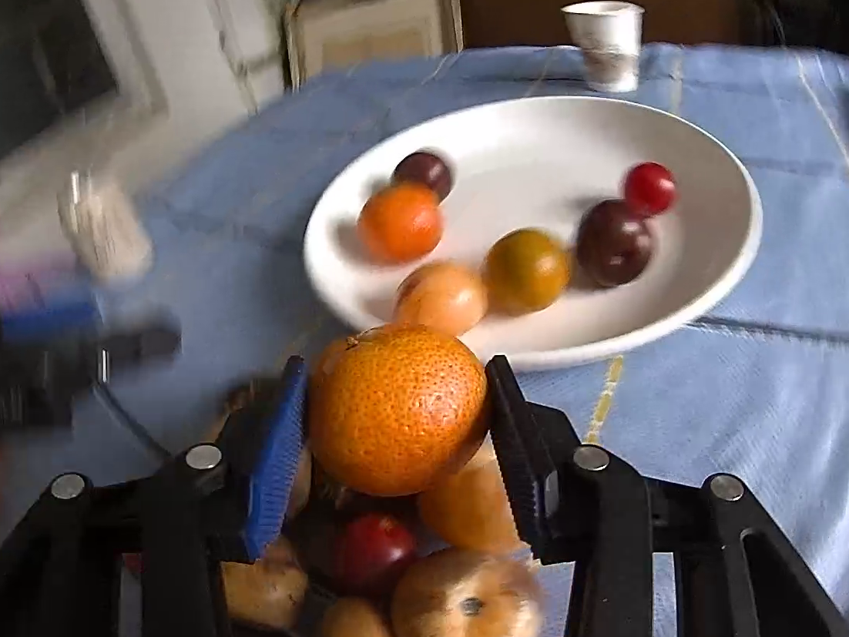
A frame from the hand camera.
From the camera's view, to reach the large orange at (x=398, y=402), which way must the cup travel horizontally?
A: left
B: right
=> A
Imagine someone sliding the large orange at (x=398, y=402) over to the plate at (x=531, y=162). Right or left, in the image?
A: right
B: left
=> A
right or left: where does the large orange at (x=398, y=402) have to go to get to the dark fruit at (x=612, y=239)?
A: left
B: right
=> B
